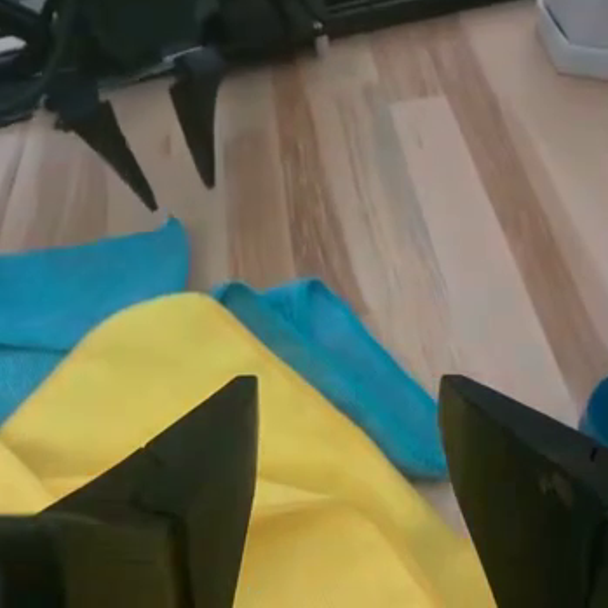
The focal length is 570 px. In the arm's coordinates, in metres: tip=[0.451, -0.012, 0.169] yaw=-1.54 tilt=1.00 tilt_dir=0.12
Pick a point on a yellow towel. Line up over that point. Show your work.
Yellow towel: at (352, 546)
Spot straight below the gripper: (375, 567)
Gap right in the picture ≈ -0.009 m
Gap up in the picture ≈ 0.009 m
Picture right, in the arm's axes = (cos(yaw), sin(yaw)) = (cos(-1.54), sin(-1.54)) = (0.031, -1.000)
Picture up, in the arm's axes = (-sin(yaw), cos(yaw)) = (1.000, 0.031)
Move = gap right * picture right + gap up * picture up = -0.009 * (0.031, -1.000) + 0.009 * (1.000, 0.031) = (0.009, 0.009) m
Target = tip + move = (0.451, -0.012) + (0.009, 0.009) = (0.460, -0.003) m
Length of the move = sqrt(0.009^2 + 0.009^2) = 0.013 m
Already lined up (within 0.02 m)? 0.013 < 0.02, so yes
